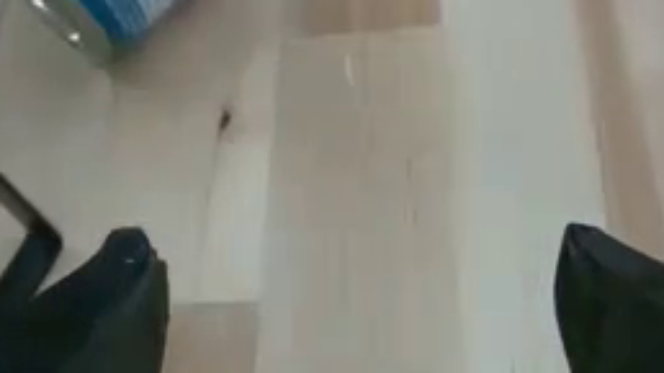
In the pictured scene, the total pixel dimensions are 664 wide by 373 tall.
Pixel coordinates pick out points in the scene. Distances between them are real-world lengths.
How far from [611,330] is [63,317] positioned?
5.8 cm

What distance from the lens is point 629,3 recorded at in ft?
0.68

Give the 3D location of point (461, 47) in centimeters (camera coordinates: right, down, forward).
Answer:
(3.2, -3.5, 21.1)

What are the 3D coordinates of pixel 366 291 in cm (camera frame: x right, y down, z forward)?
(0.7, 2.3, 18.3)

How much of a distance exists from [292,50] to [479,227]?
70 mm

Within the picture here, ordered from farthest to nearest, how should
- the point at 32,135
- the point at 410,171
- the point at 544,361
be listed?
the point at 32,135
the point at 410,171
the point at 544,361

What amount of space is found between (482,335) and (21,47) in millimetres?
153

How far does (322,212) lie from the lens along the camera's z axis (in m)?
0.19

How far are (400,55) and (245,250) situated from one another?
0.210 feet

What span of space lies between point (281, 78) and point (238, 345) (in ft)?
0.23

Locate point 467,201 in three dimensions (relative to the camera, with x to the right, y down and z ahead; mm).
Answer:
(30, 3, 190)

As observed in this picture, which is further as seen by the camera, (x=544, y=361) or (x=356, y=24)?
(x=356, y=24)

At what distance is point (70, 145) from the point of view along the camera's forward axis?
21.6 centimetres

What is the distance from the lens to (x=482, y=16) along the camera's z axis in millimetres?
214

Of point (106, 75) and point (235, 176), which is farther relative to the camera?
point (106, 75)

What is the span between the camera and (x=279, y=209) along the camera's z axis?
0.645 feet

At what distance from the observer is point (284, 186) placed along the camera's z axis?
19.9 centimetres

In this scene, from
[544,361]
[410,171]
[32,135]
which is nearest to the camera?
[544,361]

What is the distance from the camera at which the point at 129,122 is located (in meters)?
0.22

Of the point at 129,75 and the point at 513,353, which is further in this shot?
the point at 129,75

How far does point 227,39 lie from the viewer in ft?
0.73

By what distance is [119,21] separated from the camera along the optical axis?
199 mm

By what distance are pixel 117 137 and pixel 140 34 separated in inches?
1.33
